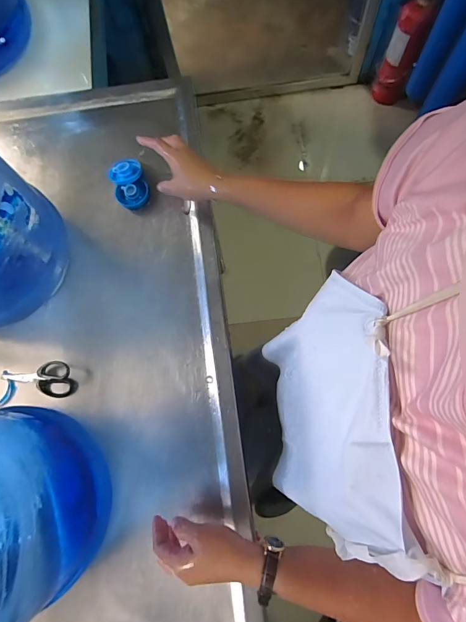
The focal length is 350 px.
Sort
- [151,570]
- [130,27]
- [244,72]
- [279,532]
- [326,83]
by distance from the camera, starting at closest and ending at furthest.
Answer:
[151,570]
[279,532]
[130,27]
[326,83]
[244,72]

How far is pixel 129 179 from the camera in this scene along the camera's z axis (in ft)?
2.003

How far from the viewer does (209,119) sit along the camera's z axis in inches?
64.84

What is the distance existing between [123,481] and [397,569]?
0.387 meters

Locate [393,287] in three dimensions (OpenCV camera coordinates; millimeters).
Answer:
(120, -17, 250)

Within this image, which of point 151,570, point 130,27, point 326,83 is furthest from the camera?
point 326,83

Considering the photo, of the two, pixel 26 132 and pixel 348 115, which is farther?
pixel 348 115

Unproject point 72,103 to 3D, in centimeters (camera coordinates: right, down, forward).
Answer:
(-29.4, -38.2, 67.3)

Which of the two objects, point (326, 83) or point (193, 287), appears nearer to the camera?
point (193, 287)

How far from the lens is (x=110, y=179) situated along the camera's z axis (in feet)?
2.011

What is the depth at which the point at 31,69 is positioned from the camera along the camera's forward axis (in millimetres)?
757

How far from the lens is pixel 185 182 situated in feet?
1.768

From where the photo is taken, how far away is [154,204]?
24.77 inches

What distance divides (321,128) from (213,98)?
0.526 metres

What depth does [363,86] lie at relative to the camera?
5.338 feet

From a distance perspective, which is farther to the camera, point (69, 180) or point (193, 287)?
point (69, 180)

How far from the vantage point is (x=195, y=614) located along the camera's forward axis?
44.6cm

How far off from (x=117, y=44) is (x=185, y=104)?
0.859m

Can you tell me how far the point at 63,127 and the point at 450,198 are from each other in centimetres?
69.1

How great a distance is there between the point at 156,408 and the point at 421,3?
1.647 meters

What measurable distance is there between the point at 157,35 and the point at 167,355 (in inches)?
59.44

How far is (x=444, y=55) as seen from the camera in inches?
49.75

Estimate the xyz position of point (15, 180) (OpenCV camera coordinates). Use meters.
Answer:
(-0.276, -0.165, 0.467)
